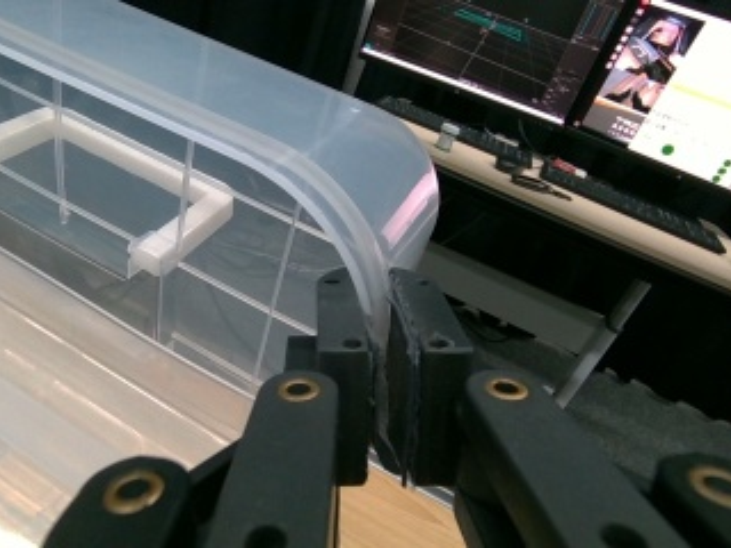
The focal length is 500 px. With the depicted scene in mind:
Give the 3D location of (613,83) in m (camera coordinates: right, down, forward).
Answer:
(0.641, -0.496, 1.329)

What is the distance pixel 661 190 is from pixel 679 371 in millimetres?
852

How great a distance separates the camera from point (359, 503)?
378mm

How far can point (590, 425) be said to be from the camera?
1.705 m

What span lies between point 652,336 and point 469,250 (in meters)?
0.761

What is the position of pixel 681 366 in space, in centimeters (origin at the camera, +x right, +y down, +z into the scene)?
(118.1, 34.7, 192.9)

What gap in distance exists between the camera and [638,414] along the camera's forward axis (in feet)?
6.107

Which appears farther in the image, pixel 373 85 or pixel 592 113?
pixel 373 85

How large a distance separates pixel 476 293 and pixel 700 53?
84.0 centimetres

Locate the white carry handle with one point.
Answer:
(78, 172)

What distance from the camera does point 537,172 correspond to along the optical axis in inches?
49.77

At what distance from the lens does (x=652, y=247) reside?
1.015 m

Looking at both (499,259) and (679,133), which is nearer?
(679,133)

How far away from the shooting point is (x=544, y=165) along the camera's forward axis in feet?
4.336

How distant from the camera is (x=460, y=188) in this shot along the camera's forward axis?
0.964 metres

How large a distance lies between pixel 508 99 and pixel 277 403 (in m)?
1.498

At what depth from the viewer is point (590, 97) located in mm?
1354

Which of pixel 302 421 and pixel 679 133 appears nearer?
pixel 302 421
